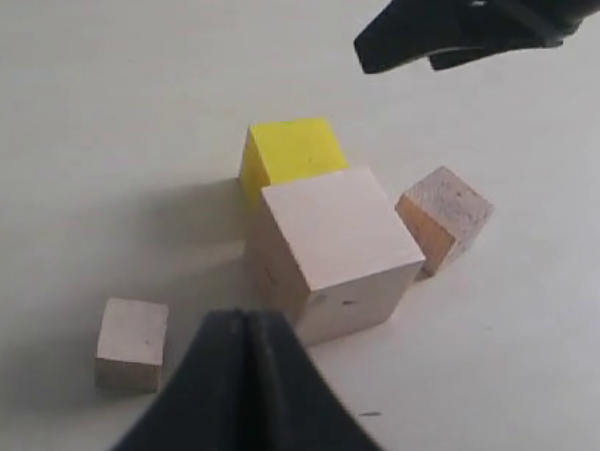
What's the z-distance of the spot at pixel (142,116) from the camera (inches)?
23.0
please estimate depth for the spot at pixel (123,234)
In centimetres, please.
51.5
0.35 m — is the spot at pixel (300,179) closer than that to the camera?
no
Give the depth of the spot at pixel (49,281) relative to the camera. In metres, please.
0.481
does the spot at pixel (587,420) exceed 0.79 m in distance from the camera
no
